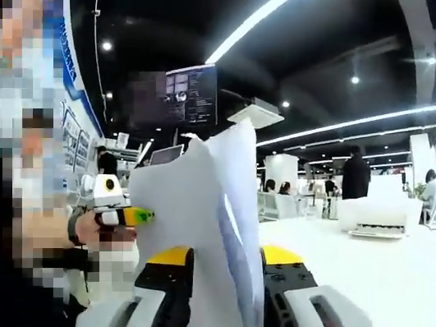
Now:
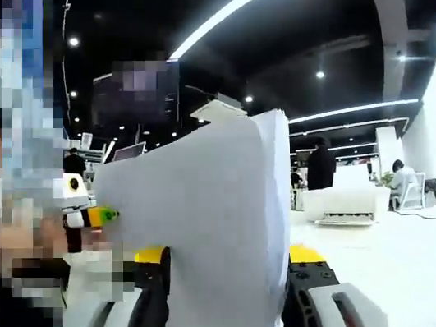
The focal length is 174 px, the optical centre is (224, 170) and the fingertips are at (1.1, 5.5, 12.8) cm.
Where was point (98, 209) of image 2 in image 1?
[134, 209]
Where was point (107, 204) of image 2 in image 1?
[142, 206]
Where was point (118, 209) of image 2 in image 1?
[153, 210]
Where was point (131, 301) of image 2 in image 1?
[154, 304]
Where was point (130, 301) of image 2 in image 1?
[154, 304]
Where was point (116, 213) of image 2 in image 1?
[151, 214]
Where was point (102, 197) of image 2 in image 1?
[136, 199]
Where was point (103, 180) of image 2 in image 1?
[136, 183]
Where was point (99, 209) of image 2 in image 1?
[135, 210]
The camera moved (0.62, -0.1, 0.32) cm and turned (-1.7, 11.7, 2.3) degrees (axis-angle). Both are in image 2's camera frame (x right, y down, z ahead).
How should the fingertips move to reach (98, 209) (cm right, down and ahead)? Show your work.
Same point in image 1: (134, 209)
Lens distortion: too large to triangulate
Depth ≈ 18.1 cm
Right of the camera ≈ -16.6 cm
Down from the camera ≈ 5.1 cm
From the fingertips = (right, down, depth) − fingertips = (-16.6, 5.1, 18.1) − (1.1, 5.5, 12.8) = (-17.7, -0.4, 5.3) cm
Is that point where the fingertips would close? no
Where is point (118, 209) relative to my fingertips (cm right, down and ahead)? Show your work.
Same point in image 1: (153, 210)
Lens distortion: too large to triangulate
Depth ≈ 19.0 cm
Right of the camera ≈ -13.7 cm
Down from the camera ≈ 5.0 cm
From the fingertips = (right, down, depth) − fingertips = (-13.7, 5.0, 19.0) − (1.1, 5.5, 12.8) = (-14.8, -0.5, 6.2) cm
Is that point where the fingertips would close? no
